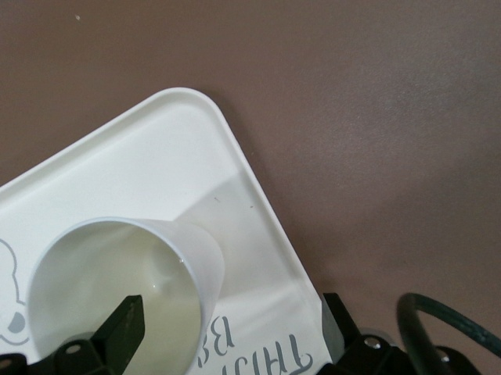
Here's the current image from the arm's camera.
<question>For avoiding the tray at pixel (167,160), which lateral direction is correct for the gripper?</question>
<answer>Right</answer>
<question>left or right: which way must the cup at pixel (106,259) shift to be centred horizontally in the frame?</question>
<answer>Right</answer>
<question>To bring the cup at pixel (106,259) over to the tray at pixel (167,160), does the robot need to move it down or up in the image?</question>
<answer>Up</answer>
